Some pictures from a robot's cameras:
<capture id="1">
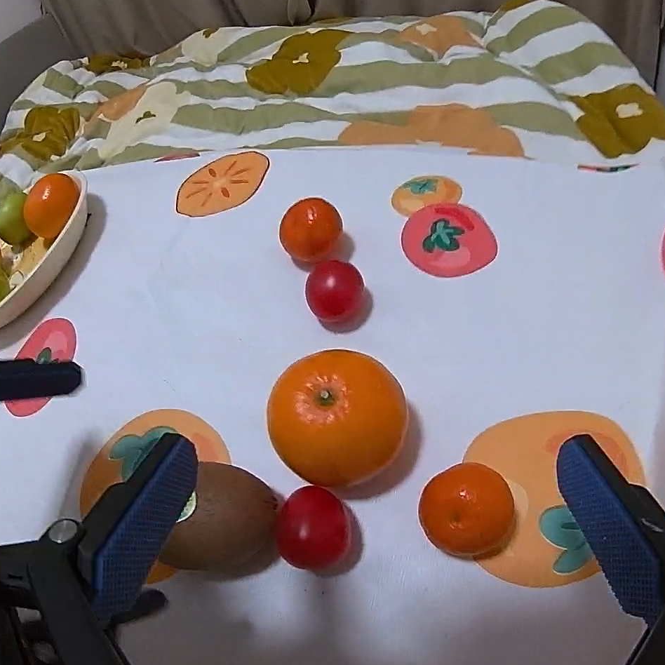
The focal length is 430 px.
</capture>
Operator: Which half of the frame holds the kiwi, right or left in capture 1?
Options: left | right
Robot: left
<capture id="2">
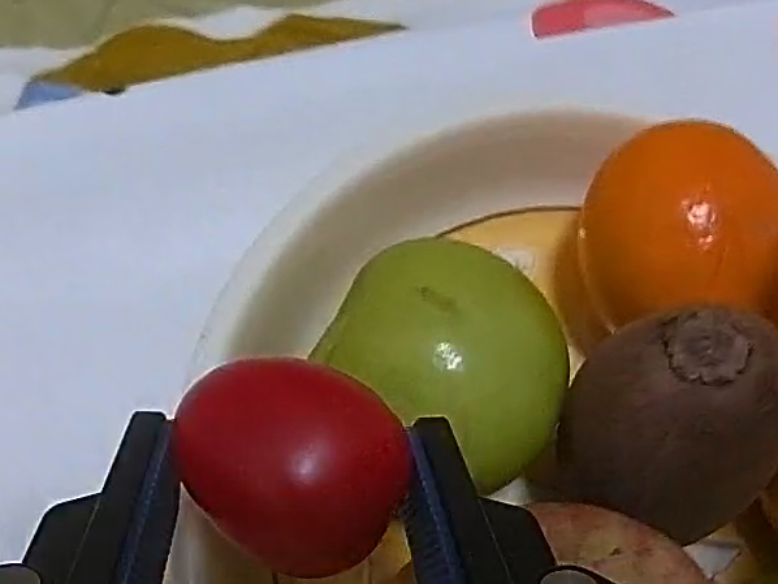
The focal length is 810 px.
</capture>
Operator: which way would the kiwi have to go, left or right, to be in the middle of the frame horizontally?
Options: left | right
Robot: left
